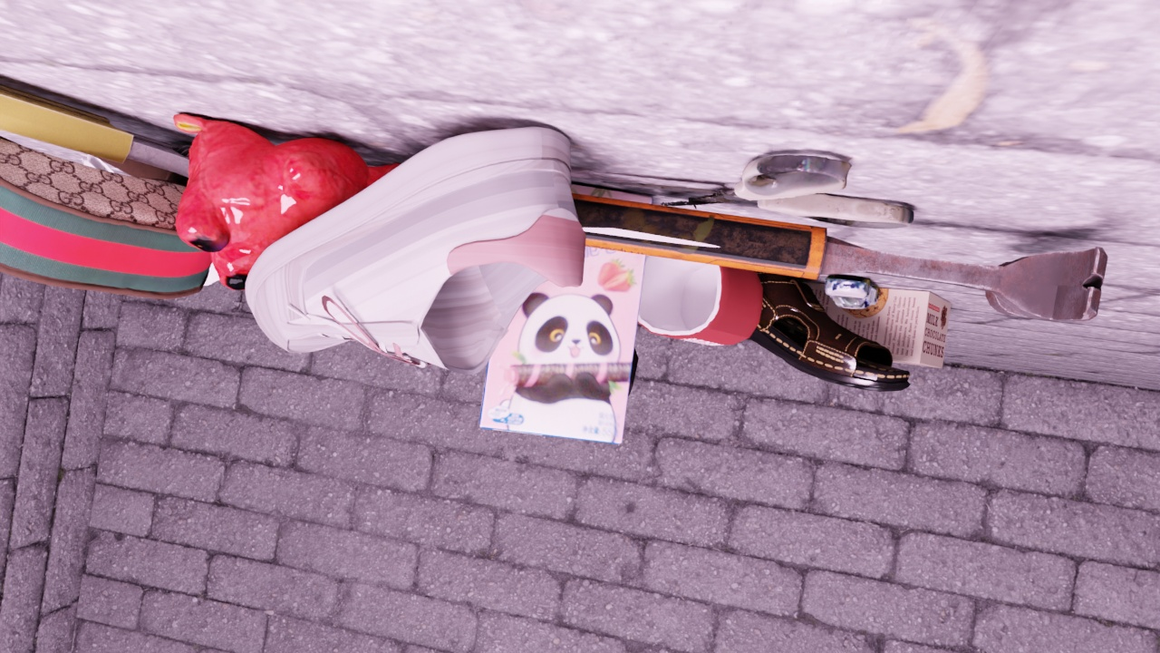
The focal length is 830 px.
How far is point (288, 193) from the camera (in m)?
0.428
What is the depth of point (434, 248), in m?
0.390
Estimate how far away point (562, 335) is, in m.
0.492
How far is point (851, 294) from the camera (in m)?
0.776
